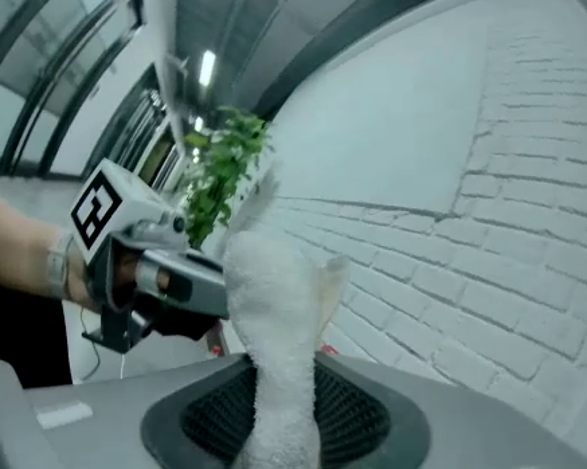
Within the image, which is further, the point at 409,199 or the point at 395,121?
the point at 395,121

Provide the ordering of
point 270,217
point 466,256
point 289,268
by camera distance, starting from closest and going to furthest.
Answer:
1. point 289,268
2. point 466,256
3. point 270,217

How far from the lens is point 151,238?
156 mm

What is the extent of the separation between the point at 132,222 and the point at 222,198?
1.38 meters

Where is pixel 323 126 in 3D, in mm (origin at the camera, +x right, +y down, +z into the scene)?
(194, -716, 1273)

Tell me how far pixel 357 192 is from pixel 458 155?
0.35 meters

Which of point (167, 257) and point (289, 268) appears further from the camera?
point (167, 257)

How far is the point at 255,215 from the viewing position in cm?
150.0

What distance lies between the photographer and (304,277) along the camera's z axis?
108mm

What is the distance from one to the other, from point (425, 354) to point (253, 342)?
404 mm

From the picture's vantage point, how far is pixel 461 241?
367mm

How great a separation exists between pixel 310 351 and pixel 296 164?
1.34 meters

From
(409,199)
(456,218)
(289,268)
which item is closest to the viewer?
(289,268)

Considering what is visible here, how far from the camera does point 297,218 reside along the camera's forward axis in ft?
3.22

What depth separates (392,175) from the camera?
60.9cm

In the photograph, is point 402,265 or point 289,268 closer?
point 289,268

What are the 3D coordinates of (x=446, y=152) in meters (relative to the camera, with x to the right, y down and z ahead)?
(0.428, -0.239, 0.478)

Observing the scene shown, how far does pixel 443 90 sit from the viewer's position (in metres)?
0.56

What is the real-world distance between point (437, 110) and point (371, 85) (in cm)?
64.4

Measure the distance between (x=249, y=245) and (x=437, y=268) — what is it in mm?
446

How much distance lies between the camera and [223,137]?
126.7 centimetres

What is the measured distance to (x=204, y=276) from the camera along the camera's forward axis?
0.456ft

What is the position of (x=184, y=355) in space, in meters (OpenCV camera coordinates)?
(-0.591, 0.642, 0.899)
